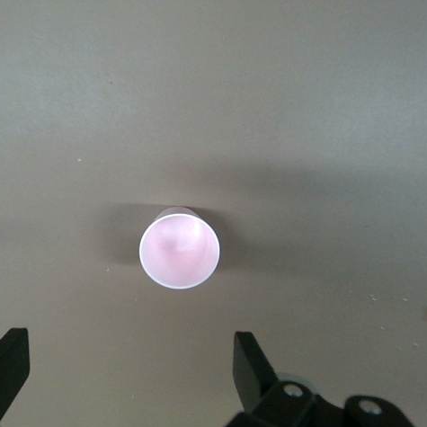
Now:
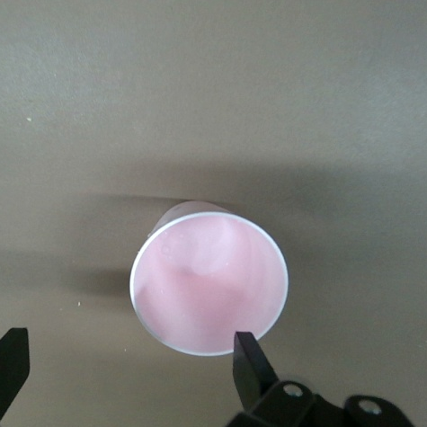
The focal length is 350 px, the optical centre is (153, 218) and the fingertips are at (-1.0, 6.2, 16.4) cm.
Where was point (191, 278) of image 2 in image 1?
[175, 252]
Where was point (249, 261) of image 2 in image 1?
[205, 245]
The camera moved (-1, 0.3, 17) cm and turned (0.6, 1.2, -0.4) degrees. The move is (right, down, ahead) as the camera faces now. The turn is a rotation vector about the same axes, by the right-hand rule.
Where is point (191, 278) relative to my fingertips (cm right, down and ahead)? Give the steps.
In image 1: (175, 252)
Lens distortion: small
With the camera's turn undone = (175, 252) rotated by (-0.6, -1.2, 0.4) degrees = (167, 256)
Parallax in x = 167 - 191 = -24 px
Pixels from centre = 167 - 153 = 14 px
Depth = (focal length * move right - pixels from centre * move ahead) / parallax = (350 * (-1) - 14 * 17) / (-24) = (-350 - 238) / (-24) = -588 / (-24) = 24.5 cm
Right of the camera = (x - centre x) * depth / focal length = (191 - 153) * 24.5 / 350 = 2.7 cm
Down from the camera = (y - centre y) * depth / focal length = (278 - 218) * 24.5 / 350 = 4.2 cm
From the fingertips = (right, down, depth) - fingertips = (2.7, 4.2, 24.5) - (-1.0, 6.2, 16.4) = (3.7, -2.0, 8.1) cm
Would closing now pinch that exact spot? no
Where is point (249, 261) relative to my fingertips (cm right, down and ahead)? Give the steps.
In image 1: (205, 245)
Lens distortion: small
With the camera's turn undone = (205, 245) rotated by (-0.6, -1.2, 0.4) degrees = (197, 249)
Parallax in x = 197 - 249 = -52 px
Pixels from centre = 197 - 153 = 44 px
Depth = (focal length * move right - pixels from centre * move ahead) / parallax = (350 * (-1) - 44 * 17) / (-52) = (-350 - 748) / (-52) = -1098 / (-52) = 21.1 cm
Right of the camera = (x - centre x) * depth / focal length = (249 - 153) * 21.1 / 350 = 5.8 cm
Down from the camera = (y - centre y) * depth / focal length = (261 - 218) * 21.1 / 350 = 2.6 cm
From the fingertips = (right, down, depth) - fingertips = (5.8, 2.6, 21.1) - (-1.0, 6.2, 16.4) = (6.8, -3.6, 4.7) cm
Would closing now pinch that exact spot? no
